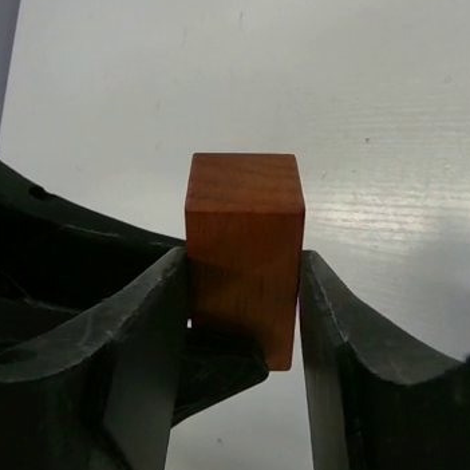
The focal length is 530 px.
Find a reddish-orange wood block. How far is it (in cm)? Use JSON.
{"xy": [244, 197], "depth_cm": 13.2}
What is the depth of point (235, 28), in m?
0.44
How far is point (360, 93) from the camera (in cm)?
36.5
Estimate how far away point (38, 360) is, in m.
0.07
